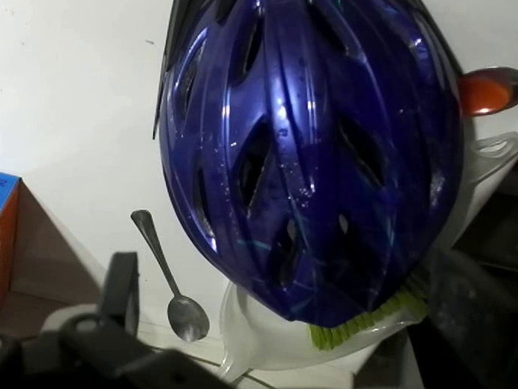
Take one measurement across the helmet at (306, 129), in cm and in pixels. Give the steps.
Physical size ≈ 19.7 cm
Edge pixels: (155, 129), (461, 129)
Size in pixels = 461 − 155 = 306 px
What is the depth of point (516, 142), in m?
0.445
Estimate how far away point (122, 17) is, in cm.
42.0
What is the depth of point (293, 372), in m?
0.652
